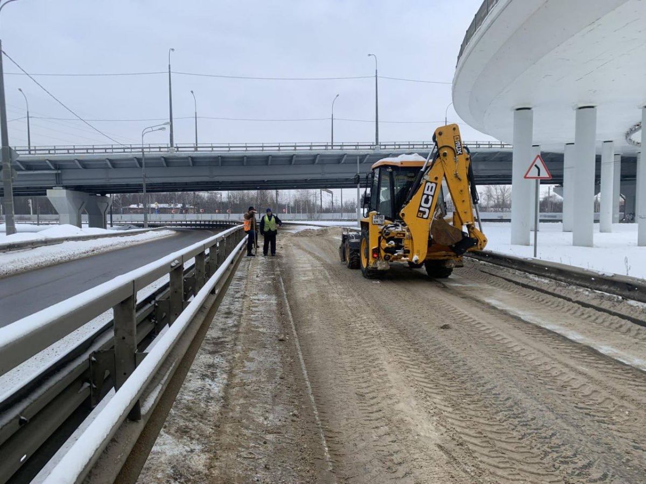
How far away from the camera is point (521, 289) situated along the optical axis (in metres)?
9.41

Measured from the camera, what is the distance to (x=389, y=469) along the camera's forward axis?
2982 millimetres

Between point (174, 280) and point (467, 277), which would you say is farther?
point (467, 277)

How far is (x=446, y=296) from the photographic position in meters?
8.70

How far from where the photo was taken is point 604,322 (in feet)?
21.7

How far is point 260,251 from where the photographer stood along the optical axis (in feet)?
61.8

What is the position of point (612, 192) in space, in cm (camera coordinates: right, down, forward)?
(1775, -305, 2808)

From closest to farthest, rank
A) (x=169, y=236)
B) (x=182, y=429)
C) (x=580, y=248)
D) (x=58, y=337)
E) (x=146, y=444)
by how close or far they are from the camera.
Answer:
(x=58, y=337) → (x=146, y=444) → (x=182, y=429) → (x=580, y=248) → (x=169, y=236)

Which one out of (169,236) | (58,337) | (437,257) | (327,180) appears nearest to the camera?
(58,337)

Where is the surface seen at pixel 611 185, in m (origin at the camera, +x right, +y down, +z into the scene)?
(17.73, -3.49, 28.11)

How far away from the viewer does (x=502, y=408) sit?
12.7ft

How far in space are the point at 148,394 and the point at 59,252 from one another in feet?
52.6

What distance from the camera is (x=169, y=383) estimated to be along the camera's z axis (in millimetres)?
3770

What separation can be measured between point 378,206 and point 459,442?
8.38m

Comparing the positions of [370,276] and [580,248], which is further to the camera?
[580,248]

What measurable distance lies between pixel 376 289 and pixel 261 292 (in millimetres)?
2360

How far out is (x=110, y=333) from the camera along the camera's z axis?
11.7 feet

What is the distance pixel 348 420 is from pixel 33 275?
36.7 feet

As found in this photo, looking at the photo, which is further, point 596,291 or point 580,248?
point 580,248

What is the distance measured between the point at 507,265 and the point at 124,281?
34.3 ft

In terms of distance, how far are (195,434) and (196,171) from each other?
3994 centimetres

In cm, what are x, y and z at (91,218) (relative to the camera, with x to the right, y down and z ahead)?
(-2508, -260, 4966)

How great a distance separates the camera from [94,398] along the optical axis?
2.97m
